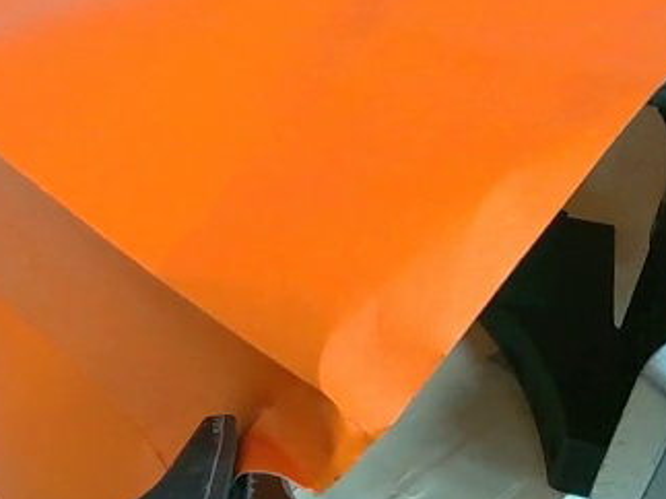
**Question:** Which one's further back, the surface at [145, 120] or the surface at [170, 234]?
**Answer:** The surface at [145, 120]

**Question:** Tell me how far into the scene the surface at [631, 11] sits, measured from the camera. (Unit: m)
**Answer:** 0.160m

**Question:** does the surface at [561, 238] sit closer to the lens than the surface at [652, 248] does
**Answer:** Nope

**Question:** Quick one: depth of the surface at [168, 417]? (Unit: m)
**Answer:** 0.144m

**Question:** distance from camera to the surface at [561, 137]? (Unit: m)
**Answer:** 0.134m

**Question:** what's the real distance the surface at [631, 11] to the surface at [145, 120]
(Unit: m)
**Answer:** 0.092m

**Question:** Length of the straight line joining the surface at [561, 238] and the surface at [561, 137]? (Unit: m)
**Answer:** 0.111m

